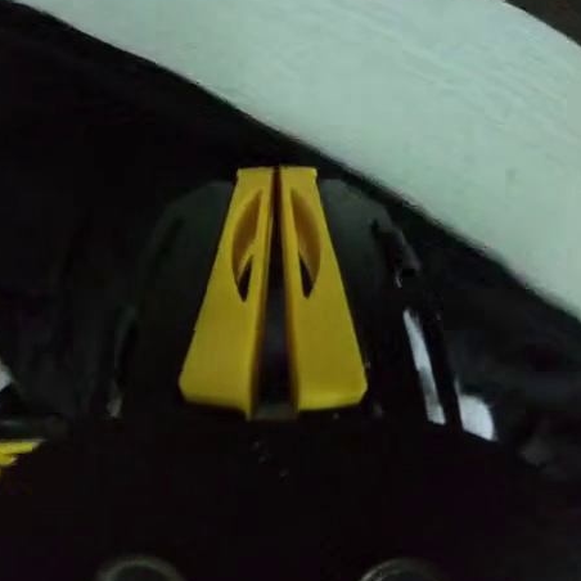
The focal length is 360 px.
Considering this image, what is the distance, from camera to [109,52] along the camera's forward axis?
14.8 cm

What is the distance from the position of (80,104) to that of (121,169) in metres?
0.05

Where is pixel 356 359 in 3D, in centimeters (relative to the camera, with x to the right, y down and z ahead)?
(1.3, 1.4, 7.1)

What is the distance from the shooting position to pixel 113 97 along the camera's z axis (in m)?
0.15

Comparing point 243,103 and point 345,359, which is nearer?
point 345,359

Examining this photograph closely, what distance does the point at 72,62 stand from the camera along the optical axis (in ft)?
0.50

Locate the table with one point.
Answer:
(433, 63)

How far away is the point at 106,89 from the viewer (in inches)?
6.04

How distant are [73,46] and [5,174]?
0.09 metres

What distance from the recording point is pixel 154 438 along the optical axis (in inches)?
2.17

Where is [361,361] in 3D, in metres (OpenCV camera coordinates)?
(0.014, 0.014, 0.072)

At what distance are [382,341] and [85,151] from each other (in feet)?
0.58

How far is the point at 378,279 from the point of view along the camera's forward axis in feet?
0.28

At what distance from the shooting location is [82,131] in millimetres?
163

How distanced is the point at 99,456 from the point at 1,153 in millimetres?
222

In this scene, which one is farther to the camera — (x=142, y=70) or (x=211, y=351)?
(x=142, y=70)

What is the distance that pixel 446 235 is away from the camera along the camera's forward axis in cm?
14.8

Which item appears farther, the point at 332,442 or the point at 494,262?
the point at 494,262
